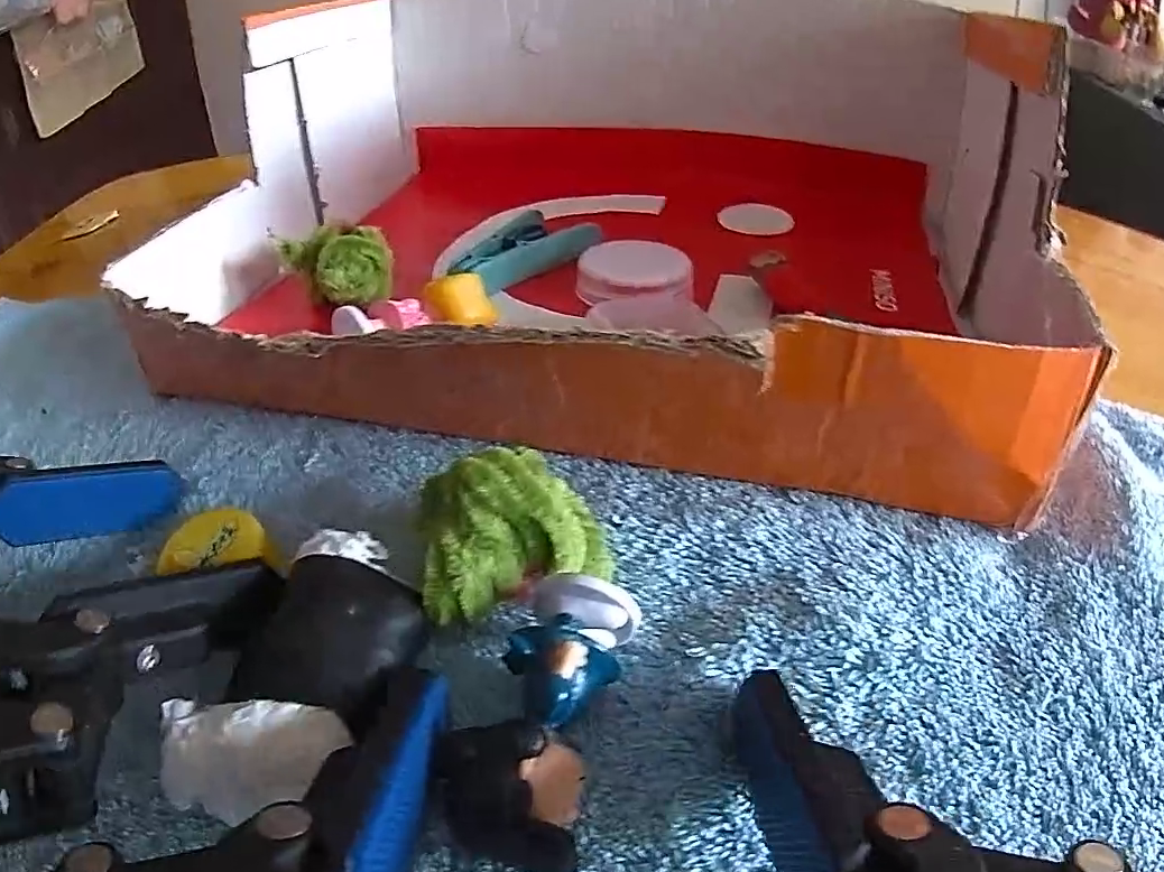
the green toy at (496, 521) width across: 3.2 centimetres
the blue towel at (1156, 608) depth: 12.6 centimetres
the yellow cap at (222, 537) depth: 14.0 centimetres
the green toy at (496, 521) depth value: 12.6 centimetres
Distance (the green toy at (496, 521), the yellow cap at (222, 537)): 6.7 centimetres
